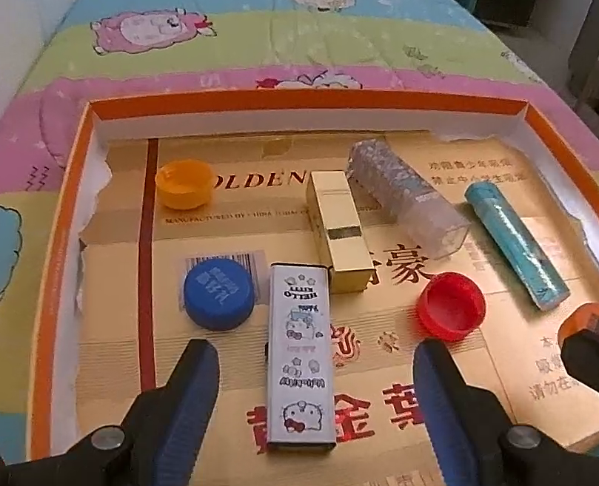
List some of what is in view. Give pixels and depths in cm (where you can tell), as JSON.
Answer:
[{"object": "red cap", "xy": [451, 305], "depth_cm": 19.9}, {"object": "white cartoon-print lighter", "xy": [300, 359], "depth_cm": 16.9}, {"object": "yellow-orange cap", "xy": [184, 185], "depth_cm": 22.6}, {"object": "clear glitter lighter", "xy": [403, 200]}, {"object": "teal lighter", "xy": [517, 244], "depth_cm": 22.2}, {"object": "gold box", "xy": [341, 229], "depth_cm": 20.3}]

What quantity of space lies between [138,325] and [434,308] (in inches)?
5.13

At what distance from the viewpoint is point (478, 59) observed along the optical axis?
0.412m

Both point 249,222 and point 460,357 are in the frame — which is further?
point 249,222

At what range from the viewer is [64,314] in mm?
170

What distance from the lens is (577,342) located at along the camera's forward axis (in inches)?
5.48

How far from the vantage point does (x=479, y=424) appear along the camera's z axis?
0.081m

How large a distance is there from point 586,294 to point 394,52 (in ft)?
0.905

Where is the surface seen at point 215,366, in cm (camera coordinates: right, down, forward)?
(-2.3, 3.4, 12.1)

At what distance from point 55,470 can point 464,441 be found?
0.261 feet

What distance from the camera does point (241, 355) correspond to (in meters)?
0.181

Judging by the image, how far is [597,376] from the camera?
13.0 centimetres

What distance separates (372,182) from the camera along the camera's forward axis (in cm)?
24.3

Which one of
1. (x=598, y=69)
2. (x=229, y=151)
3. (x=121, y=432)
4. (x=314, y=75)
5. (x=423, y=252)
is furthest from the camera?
(x=598, y=69)

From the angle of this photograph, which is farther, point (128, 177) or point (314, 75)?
point (314, 75)

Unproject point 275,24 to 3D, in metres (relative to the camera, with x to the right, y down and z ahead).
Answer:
(-0.025, -0.211, 0.403)

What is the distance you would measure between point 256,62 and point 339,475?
305mm

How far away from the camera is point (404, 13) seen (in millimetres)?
471
